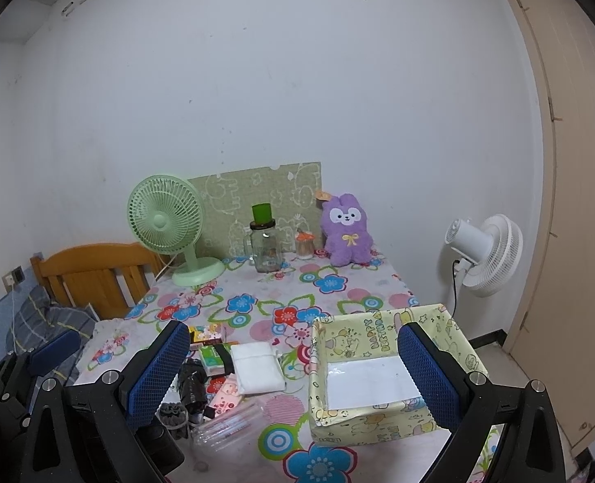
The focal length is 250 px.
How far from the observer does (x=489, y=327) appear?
1.02 m

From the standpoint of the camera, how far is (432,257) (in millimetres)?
861

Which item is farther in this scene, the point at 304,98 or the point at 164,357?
the point at 304,98

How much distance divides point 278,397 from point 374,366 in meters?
0.15

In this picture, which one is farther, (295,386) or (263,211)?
(263,211)

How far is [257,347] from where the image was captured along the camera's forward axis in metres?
0.37

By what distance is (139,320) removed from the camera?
0.51m

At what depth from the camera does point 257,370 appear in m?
0.33

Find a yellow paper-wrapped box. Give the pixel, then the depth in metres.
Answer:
[385,377], 0.313 metres

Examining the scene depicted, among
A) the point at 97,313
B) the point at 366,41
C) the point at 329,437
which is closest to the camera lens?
the point at 329,437

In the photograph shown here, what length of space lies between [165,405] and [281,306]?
0.34m

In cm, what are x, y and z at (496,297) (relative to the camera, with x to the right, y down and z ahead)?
(100.4, 26.8, 95.1)

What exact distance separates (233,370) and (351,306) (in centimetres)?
27.4

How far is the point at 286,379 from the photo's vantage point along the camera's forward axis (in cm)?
34.5

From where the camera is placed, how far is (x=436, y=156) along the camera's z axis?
73.8 cm

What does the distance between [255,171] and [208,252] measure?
0.32 metres

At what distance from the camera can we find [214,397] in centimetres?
31.3

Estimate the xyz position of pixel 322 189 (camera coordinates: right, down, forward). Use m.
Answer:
(0.078, -0.165, 0.778)
